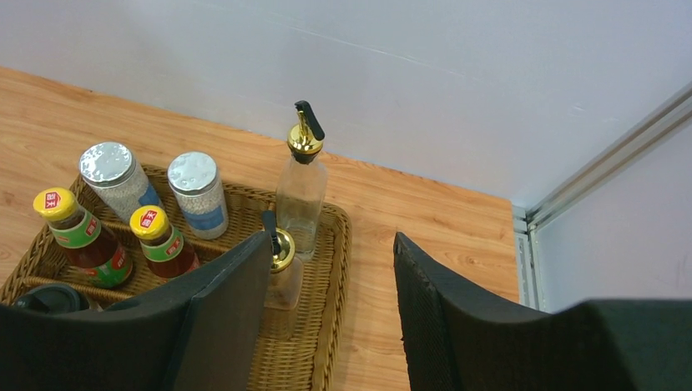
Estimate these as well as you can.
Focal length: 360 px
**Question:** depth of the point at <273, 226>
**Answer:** 25.7 cm

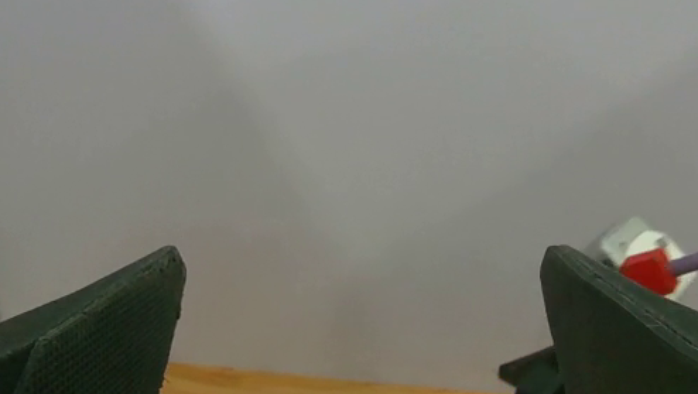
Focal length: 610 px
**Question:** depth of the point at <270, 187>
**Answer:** 69.0 cm

